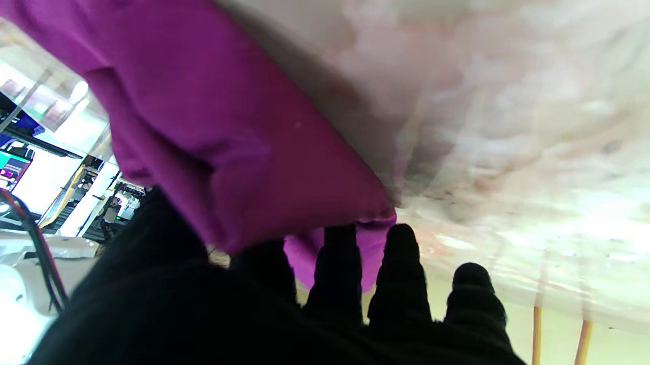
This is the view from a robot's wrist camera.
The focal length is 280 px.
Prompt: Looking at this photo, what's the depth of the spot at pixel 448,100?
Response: The camera is 2.9 inches from the spot at pixel 448,100.

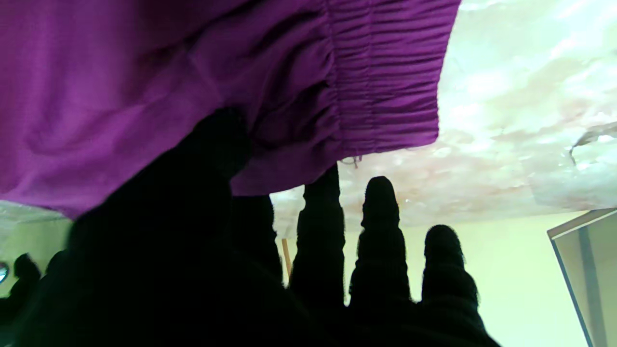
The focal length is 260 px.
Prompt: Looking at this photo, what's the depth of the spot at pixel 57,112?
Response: The camera is 5.5 inches from the spot at pixel 57,112.

